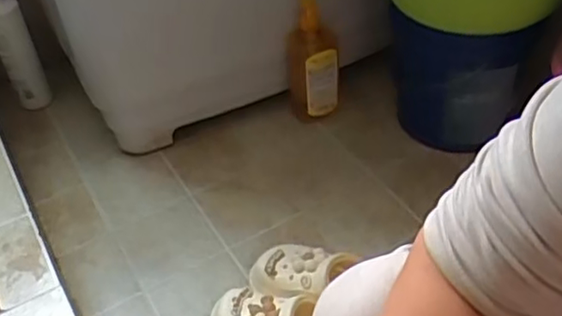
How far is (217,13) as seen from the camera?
86.3 centimetres

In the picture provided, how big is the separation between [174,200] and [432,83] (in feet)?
1.602

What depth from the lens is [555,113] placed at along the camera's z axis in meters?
0.288

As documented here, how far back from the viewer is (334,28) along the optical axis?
1140 mm

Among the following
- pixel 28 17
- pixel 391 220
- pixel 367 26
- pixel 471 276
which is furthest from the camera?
pixel 28 17

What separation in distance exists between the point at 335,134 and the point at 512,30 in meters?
0.365

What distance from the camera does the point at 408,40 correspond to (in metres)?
1.184

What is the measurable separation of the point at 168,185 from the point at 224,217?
0.439 ft

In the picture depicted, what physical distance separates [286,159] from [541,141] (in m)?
0.863

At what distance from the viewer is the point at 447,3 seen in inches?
33.89

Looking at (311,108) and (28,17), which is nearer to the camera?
(311,108)

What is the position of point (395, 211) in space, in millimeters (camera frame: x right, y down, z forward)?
(195, 90, 1081)

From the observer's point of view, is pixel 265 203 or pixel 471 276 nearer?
pixel 471 276

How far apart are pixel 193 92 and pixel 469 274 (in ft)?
2.674

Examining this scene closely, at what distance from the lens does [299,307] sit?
864mm

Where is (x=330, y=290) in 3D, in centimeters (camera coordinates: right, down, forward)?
(3.5, 9.4, 45.2)

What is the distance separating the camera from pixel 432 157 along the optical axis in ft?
3.645

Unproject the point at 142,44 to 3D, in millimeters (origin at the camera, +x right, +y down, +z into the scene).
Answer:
(-193, -158, 897)

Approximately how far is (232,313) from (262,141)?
368mm

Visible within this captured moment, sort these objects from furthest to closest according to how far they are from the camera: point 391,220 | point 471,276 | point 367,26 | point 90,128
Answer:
1. point 90,128
2. point 367,26
3. point 391,220
4. point 471,276

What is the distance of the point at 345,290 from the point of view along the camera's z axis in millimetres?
440

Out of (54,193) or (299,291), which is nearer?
(299,291)

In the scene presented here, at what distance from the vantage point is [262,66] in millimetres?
1119
